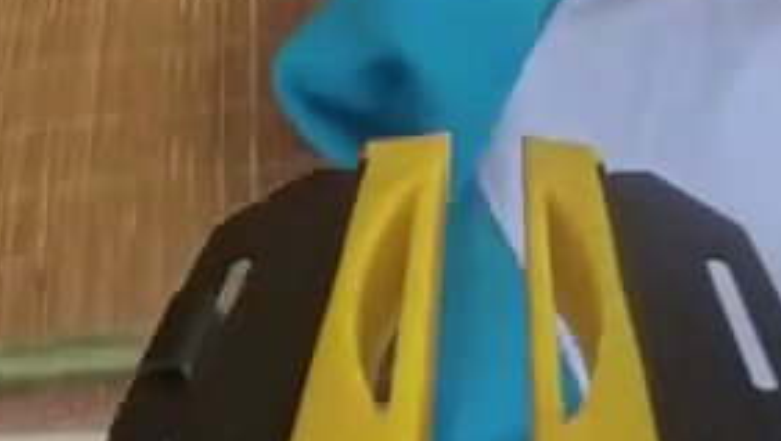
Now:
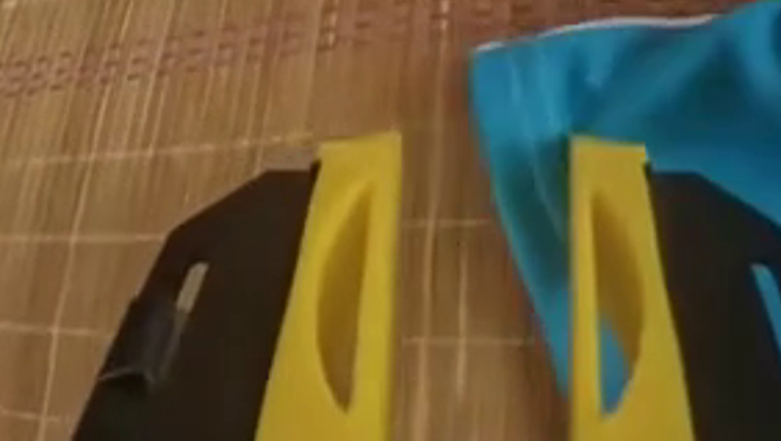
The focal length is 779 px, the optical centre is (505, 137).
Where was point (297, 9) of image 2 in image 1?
out of view
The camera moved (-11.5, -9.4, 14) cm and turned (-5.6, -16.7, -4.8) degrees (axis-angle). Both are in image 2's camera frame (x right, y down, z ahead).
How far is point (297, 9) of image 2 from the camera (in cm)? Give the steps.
Match in image 1: out of view, so can't triangulate
Depth by eye ≈ 24.3 cm
